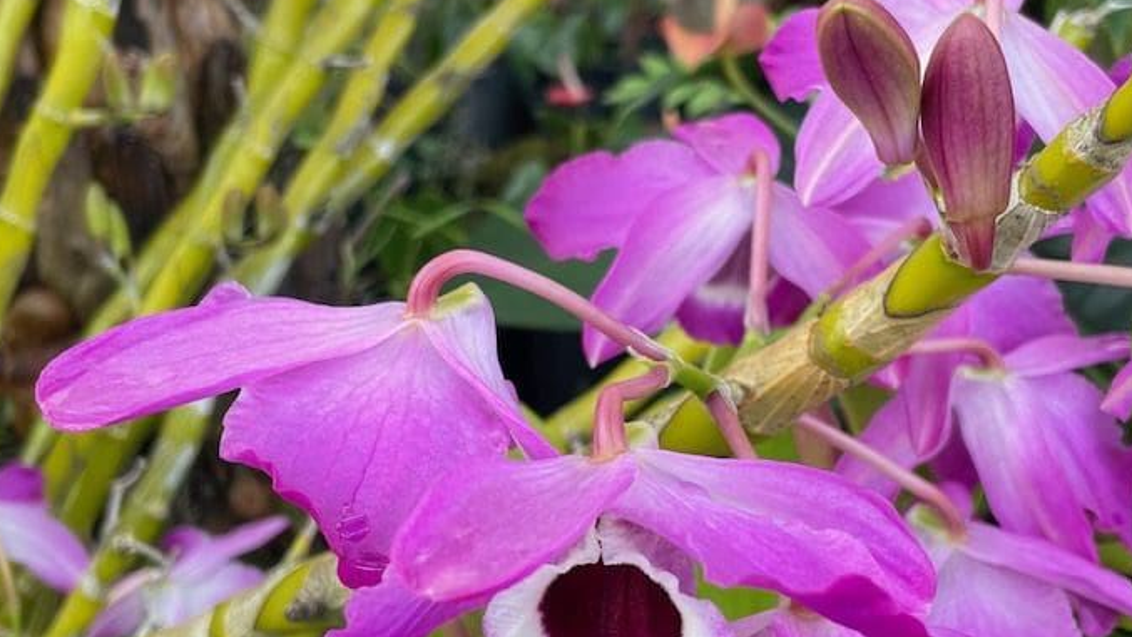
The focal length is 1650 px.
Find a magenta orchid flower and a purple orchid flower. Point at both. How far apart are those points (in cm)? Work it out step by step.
Magenta orchid flower: at (313, 398), depth ~ 19.0 cm
Purple orchid flower: at (619, 591), depth ~ 19.5 cm
Difference in the image plane ~ 4.2 cm
Depth difference = 19.5 - 19.0 = 0.5 cm
Straight-line distance = sqrt(difference in the image plane**2 + depth difference**2) = sqrt(4.2**2 + 0.5**2) = 4.2 cm
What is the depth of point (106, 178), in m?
0.452
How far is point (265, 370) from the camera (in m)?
0.188
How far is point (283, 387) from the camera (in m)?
0.191
